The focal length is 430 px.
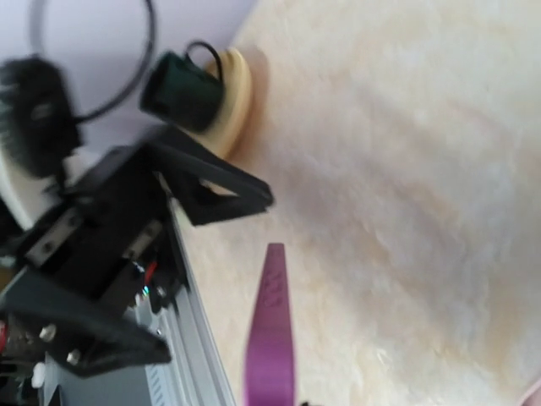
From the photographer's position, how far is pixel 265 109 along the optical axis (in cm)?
48.3

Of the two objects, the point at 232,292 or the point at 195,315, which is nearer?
the point at 232,292

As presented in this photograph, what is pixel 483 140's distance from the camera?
0.257 metres

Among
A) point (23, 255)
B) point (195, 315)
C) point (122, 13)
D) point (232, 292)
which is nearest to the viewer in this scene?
point (23, 255)

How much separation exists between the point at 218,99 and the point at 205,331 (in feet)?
0.978

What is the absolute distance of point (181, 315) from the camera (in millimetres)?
476

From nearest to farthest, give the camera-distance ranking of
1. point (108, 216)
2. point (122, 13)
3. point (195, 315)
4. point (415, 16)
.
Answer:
point (108, 216), point (415, 16), point (195, 315), point (122, 13)

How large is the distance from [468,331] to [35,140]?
0.245 metres

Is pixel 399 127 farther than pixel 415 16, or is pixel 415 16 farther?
pixel 415 16

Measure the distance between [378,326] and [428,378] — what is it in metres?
0.051

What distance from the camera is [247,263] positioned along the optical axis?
1.350 feet

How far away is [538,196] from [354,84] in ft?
0.660

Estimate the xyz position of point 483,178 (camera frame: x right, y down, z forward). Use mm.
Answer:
(134, -16, 249)

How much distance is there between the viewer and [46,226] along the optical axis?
0.215m

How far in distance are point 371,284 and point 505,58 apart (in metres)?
0.180

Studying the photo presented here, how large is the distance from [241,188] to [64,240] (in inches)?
3.91

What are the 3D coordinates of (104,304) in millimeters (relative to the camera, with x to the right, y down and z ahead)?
(-88, 55, 224)

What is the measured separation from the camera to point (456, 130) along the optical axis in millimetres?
275

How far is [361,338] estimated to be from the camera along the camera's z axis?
11.12 inches

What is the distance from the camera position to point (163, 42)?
63.7cm

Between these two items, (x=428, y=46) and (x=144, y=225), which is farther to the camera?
(x=428, y=46)

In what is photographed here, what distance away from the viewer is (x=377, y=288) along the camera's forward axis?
0.287 m

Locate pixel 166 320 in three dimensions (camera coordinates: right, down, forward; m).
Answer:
(-0.118, 0.137, 0.491)
